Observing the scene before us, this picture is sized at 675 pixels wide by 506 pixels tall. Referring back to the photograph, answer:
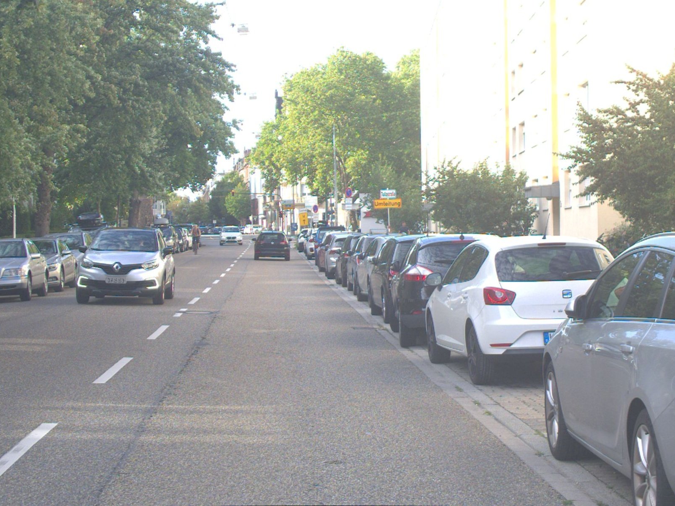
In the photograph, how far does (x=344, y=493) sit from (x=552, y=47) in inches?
2095

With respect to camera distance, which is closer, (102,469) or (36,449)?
(102,469)

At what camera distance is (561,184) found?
54107 mm

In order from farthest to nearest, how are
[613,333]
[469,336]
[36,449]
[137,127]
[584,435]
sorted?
[137,127] → [469,336] → [36,449] → [584,435] → [613,333]

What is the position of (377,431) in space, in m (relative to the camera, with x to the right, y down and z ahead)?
(0.30, 1.35, 11.01)

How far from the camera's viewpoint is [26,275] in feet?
103

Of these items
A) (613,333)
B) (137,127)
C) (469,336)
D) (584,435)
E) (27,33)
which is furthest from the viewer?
(137,127)

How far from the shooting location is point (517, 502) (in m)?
8.19

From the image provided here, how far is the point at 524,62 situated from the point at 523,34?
1.47 meters

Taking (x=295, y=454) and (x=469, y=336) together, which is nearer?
(x=295, y=454)

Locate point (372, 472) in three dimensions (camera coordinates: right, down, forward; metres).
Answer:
(0.22, 1.37, 9.11)

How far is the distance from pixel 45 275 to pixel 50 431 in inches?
831

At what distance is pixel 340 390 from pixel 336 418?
2.05 metres

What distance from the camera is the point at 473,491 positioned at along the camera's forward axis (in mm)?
8511

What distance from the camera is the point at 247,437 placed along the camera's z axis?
10.6m

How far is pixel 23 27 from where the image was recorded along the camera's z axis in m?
41.1

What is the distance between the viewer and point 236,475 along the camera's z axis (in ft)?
29.5

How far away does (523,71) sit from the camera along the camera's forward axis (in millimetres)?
71139

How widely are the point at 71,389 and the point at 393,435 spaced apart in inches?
158

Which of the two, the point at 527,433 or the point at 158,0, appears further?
the point at 158,0

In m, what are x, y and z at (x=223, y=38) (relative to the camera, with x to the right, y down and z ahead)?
(-5.53, -10.34, 70.10)

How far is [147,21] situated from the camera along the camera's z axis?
220ft

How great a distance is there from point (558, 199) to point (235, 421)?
49.0 m
